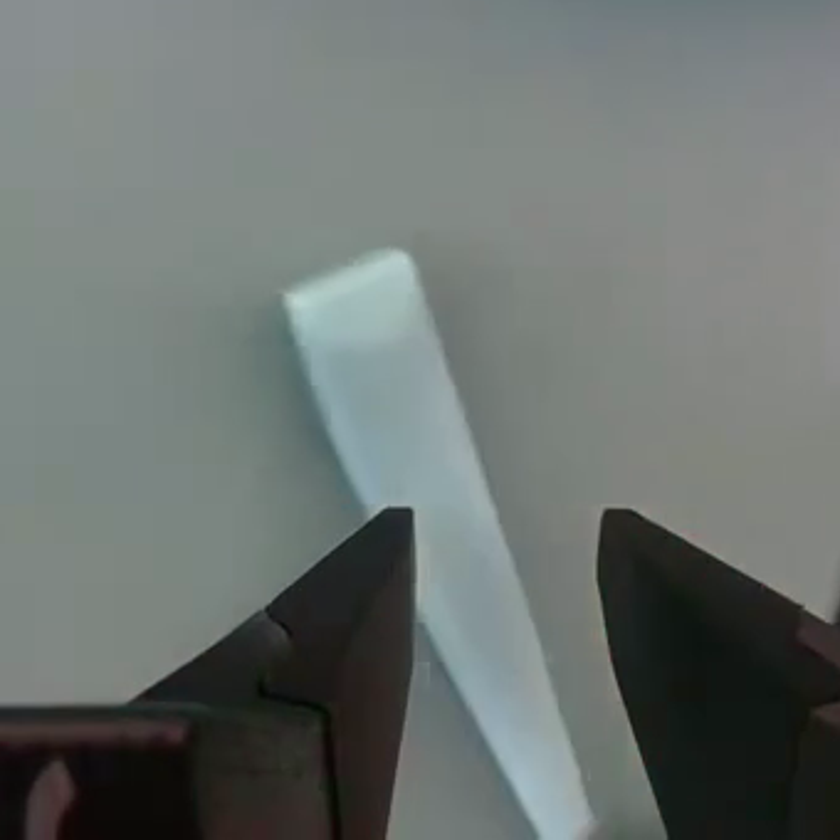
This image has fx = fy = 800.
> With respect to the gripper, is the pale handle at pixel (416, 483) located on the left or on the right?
Left.
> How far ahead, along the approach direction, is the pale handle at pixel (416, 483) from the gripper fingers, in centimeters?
2.0 cm.
